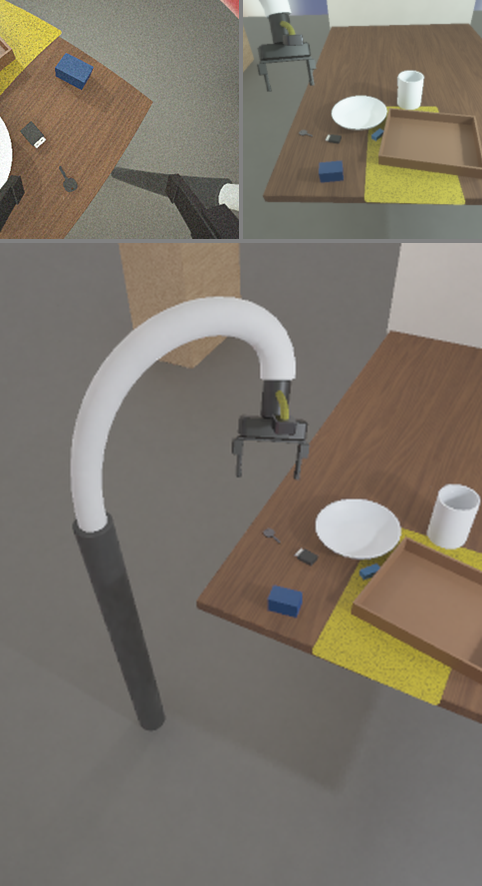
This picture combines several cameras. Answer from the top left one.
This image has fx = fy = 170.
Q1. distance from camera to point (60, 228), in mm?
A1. roughly 245 mm

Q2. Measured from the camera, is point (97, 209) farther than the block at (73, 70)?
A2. yes

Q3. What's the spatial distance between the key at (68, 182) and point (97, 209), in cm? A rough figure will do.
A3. roughly 100 cm

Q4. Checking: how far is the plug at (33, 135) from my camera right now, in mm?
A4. roughly 256 mm

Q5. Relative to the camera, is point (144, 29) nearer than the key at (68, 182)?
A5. no

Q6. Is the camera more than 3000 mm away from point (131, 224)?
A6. no

